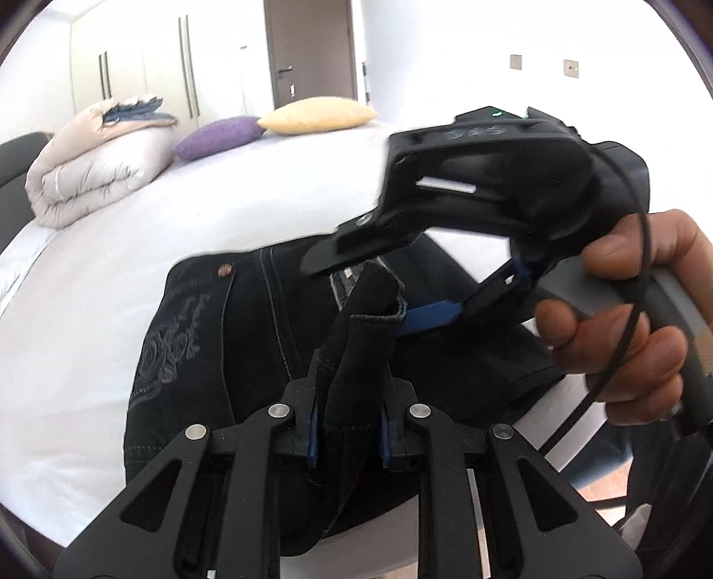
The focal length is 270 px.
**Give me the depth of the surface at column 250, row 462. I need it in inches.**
2

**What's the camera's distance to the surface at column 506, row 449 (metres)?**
0.06

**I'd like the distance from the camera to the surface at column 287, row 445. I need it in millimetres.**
66

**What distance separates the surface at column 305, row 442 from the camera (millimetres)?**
67

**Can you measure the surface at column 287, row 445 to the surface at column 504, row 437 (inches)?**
2

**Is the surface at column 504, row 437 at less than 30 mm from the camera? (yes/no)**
no

